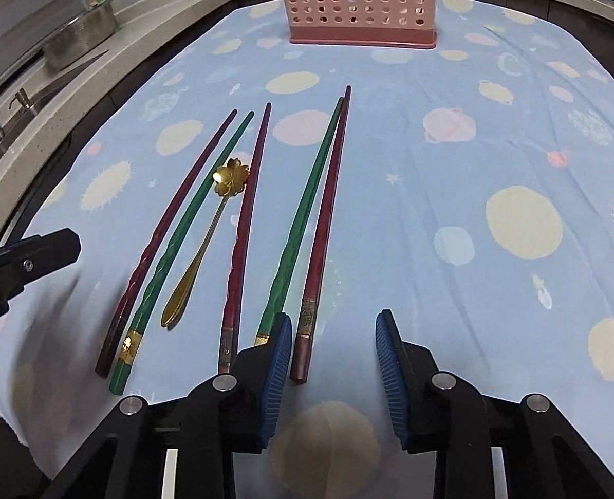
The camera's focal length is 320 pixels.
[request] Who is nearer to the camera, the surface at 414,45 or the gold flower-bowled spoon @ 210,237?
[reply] the gold flower-bowled spoon @ 210,237
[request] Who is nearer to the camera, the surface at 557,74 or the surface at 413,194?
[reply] the surface at 413,194
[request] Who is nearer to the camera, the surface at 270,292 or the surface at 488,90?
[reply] the surface at 270,292
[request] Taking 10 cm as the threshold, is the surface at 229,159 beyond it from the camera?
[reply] yes
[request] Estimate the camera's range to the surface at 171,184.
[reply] 22.8 cm
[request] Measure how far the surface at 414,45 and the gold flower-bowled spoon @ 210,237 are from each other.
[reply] 30.1 cm
